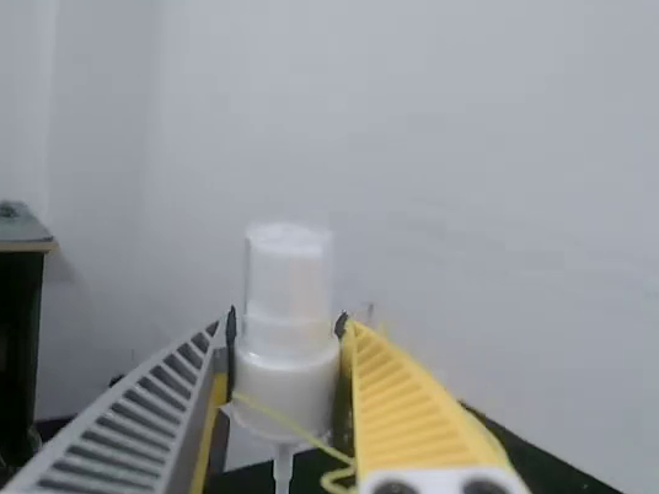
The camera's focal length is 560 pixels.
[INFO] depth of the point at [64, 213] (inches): 59.4
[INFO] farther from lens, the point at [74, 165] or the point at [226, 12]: point at [74, 165]
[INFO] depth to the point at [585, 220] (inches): 23.6
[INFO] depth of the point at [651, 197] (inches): 21.9
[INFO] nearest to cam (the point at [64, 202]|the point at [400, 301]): point at [400, 301]
